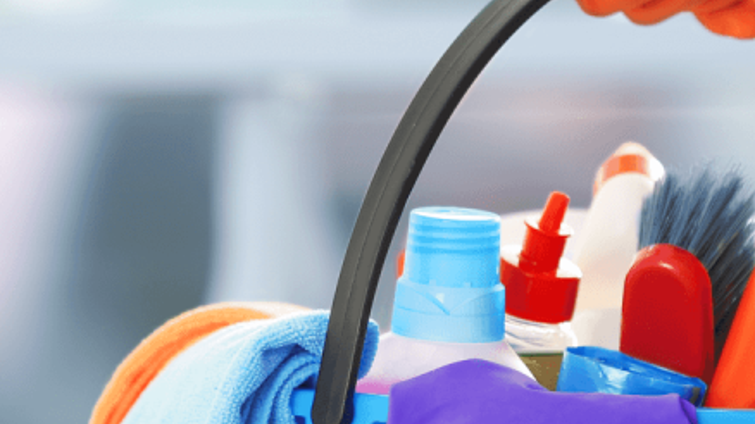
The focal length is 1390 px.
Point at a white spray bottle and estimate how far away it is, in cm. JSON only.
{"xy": [611, 242], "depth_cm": 70.5}
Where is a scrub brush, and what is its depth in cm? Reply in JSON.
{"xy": [690, 271], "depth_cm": 55.6}
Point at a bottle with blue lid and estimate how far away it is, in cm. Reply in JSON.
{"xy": [445, 299], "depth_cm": 53.0}
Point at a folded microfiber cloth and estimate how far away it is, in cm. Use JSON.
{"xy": [162, 357], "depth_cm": 62.7}
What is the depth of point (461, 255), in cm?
52.7
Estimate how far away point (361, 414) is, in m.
0.512
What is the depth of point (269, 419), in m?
0.538
